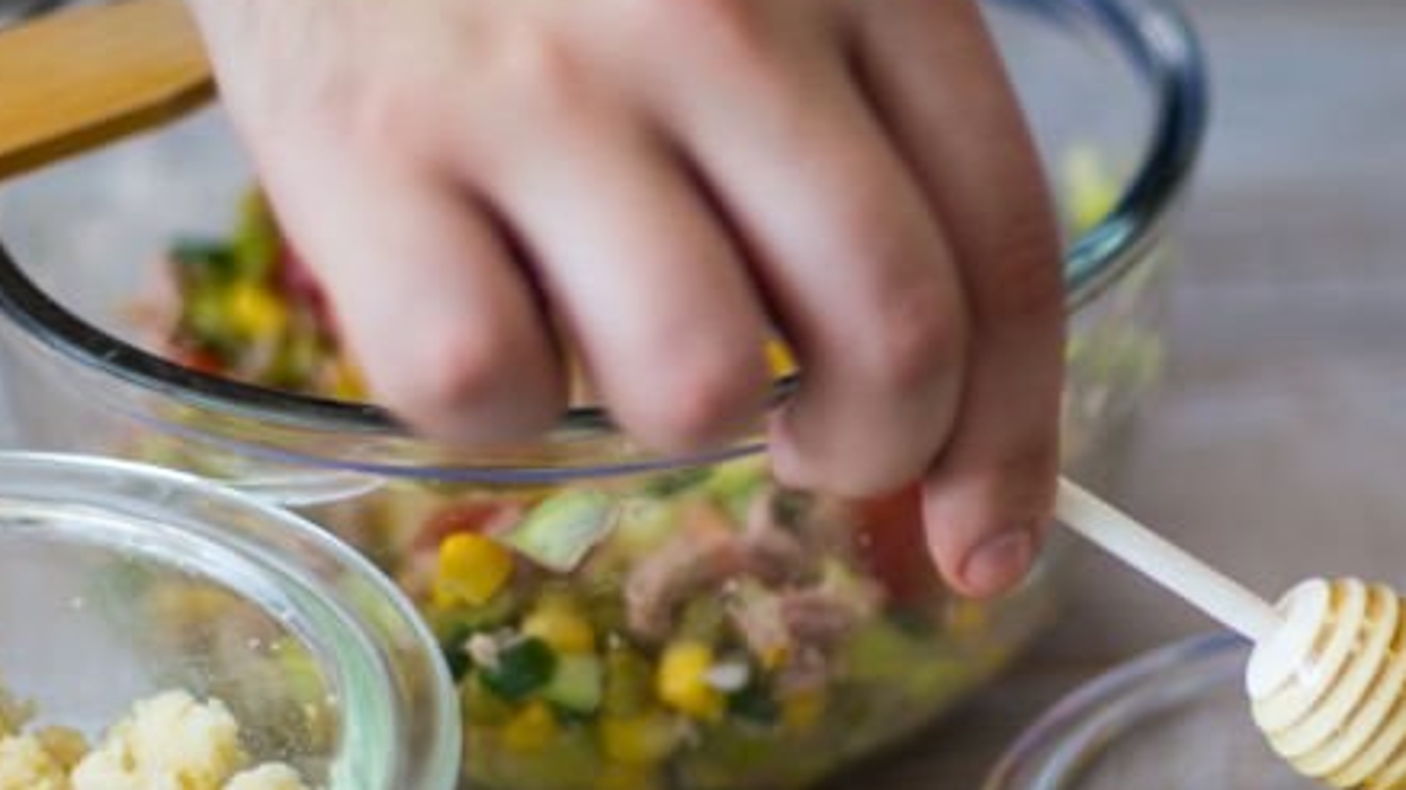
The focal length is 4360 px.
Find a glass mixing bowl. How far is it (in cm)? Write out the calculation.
Pixel: (595, 525)
Edge pixels: (40, 438), (1157, 377)
Apparent size = √((1157 - 40)² + (438 - 377)²) = 1119 px
Actual size ≈ 19.8 cm
Distance = focal length · actual size / apparent size = 4360 · 19.8 / 1119 = 77.1 cm
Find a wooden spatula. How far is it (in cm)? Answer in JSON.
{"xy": [123, 65], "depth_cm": 78.8}
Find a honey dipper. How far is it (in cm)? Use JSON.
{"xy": [1317, 659], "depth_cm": 72.3}
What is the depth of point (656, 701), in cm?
76.9
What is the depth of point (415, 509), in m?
0.749
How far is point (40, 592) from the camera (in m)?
0.739
